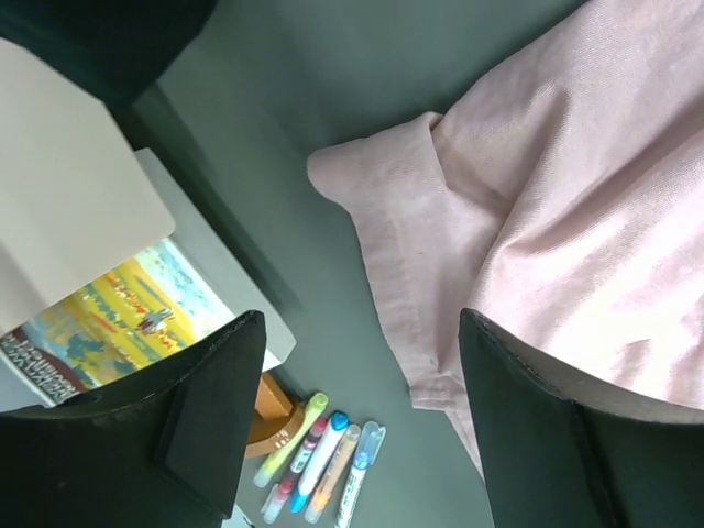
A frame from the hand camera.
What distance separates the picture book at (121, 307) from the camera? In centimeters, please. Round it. Its depth is about 23 cm.
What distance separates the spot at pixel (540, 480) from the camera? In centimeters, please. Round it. Its depth is about 8 cm.
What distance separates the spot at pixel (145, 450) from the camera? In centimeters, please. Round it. Its depth is about 7 cm.
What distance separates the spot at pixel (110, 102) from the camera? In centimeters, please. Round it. Its depth is about 13 cm.
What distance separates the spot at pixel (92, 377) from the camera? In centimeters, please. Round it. Its depth is about 27 cm.
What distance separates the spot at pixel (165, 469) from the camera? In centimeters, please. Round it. Its depth is about 8 cm.
